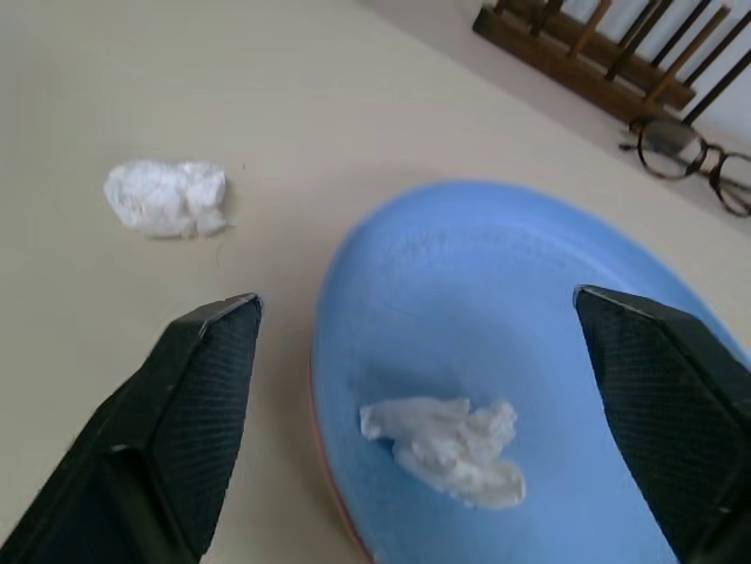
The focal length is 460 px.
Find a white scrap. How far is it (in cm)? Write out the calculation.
Position in the image: (452, 444)
Endpoints: (441, 491), (444, 399)
Size in the image = sqrt((444 - 441)^2 + (491 - 399)^2) = 92 px
True size ≈ 2.9 cm
Distance = focal length * true size / size in the image = 460 * 2.9 / 92 = 14.5 cm
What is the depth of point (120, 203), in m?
0.165
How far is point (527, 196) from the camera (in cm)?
21.9
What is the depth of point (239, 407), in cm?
8.6
